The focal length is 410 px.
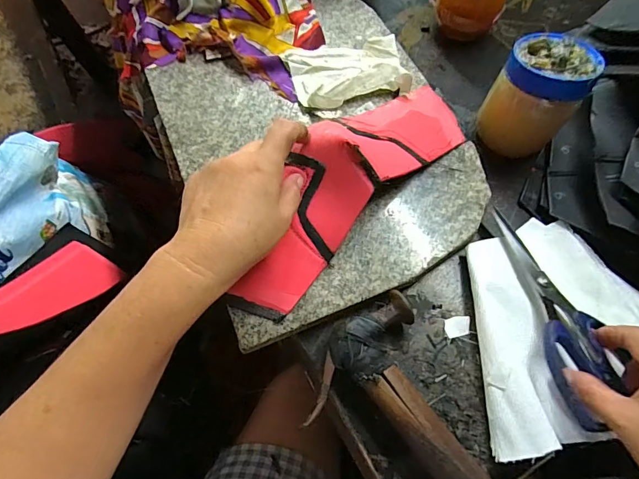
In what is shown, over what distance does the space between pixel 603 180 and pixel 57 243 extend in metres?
0.570

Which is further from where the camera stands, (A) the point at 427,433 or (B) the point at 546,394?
(B) the point at 546,394

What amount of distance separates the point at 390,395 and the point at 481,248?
15.2 centimetres

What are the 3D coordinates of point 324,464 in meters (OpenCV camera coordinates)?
(0.006, 0.275, 0.498)

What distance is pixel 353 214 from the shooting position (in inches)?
13.04

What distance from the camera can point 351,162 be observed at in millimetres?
327

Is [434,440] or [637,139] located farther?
[637,139]

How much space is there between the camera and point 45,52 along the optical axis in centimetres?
79.9

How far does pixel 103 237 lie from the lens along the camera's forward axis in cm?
54.0

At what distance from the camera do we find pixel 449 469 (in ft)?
0.877

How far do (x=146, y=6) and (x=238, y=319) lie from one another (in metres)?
0.352

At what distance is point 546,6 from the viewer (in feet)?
1.790

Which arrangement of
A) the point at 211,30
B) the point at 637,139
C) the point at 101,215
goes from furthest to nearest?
the point at 101,215 → the point at 211,30 → the point at 637,139

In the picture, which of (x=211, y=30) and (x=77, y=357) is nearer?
(x=77, y=357)

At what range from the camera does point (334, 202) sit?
1.087 feet

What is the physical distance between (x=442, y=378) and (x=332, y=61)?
0.327 m

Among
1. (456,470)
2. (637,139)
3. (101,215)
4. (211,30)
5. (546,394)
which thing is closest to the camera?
(456,470)

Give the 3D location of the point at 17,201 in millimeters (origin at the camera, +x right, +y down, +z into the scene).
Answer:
(-334, -42, 447)

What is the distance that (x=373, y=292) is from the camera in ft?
1.080

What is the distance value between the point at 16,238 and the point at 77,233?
65mm

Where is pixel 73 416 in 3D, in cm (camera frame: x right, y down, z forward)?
(-13.9, 10.0, 22.8)

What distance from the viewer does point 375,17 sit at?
48.2 cm

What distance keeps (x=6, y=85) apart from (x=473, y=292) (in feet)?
2.917
